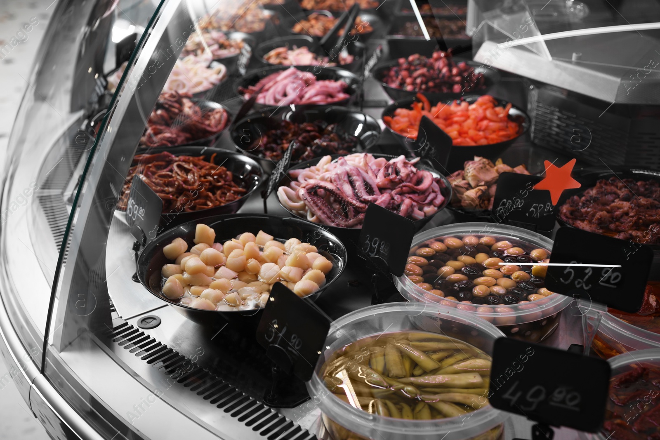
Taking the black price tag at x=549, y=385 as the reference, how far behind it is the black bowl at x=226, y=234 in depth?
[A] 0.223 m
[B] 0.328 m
B
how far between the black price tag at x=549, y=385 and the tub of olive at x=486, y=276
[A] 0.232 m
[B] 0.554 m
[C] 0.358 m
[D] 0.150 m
A
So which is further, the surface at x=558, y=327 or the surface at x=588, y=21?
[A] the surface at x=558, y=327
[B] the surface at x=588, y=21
B
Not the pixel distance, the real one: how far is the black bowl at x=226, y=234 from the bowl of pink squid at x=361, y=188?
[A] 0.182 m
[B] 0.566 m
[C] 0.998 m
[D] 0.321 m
A
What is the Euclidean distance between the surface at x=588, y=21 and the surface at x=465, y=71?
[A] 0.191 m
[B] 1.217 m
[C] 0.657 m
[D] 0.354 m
D
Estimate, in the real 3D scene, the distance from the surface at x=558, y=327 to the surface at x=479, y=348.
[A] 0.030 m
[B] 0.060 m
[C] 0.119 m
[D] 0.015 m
C
